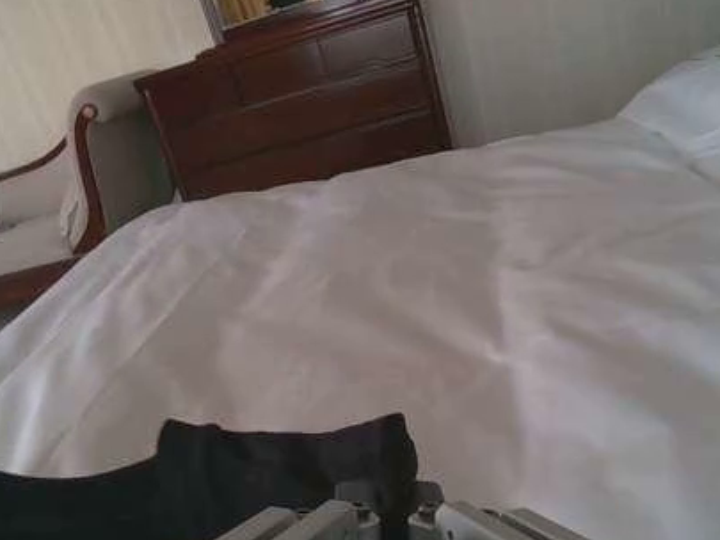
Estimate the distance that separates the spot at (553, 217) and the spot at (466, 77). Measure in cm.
246.2 cm.
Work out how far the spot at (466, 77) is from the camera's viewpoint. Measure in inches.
122.0 in.
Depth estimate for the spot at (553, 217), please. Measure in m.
0.775 m.
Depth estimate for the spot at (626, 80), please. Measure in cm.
300.5 cm.
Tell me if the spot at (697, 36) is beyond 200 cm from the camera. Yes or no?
Yes.
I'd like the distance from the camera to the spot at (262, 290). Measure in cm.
81.8 cm.
